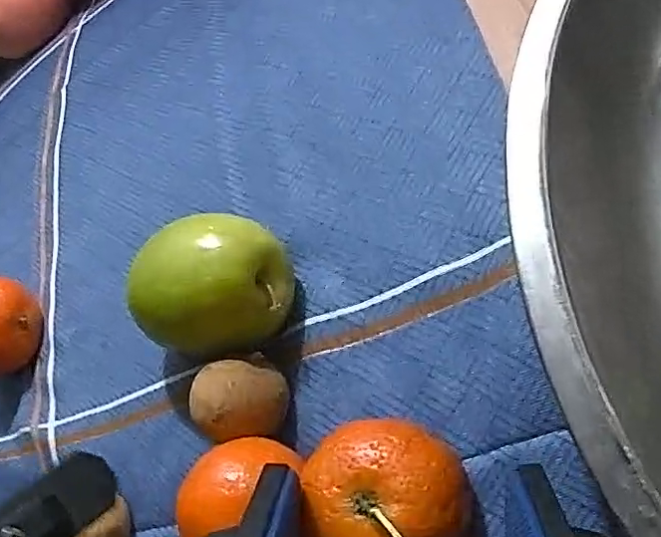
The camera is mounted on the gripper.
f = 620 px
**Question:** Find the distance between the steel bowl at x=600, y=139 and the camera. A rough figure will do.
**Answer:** 12 centimeters

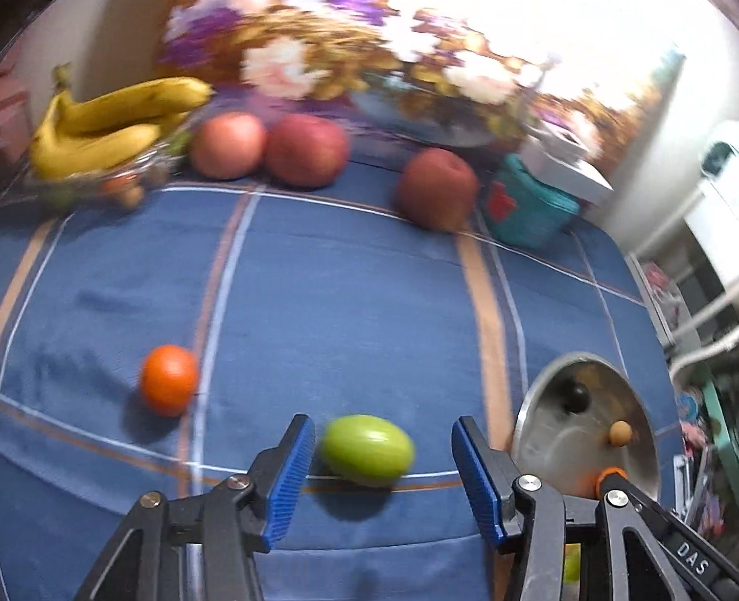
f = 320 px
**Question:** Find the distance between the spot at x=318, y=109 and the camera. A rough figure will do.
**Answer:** 28 centimeters

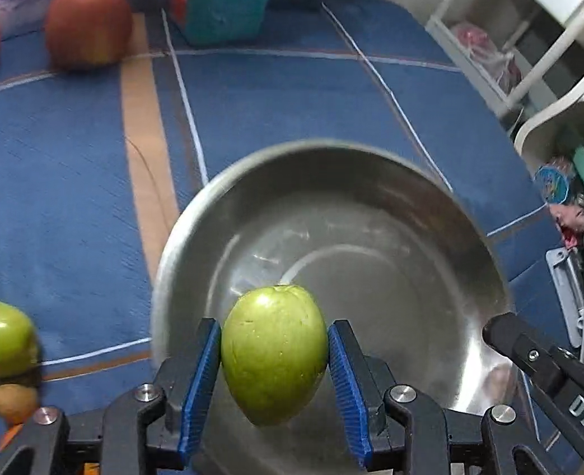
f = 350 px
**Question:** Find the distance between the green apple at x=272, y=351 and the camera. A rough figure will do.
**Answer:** 10 centimeters

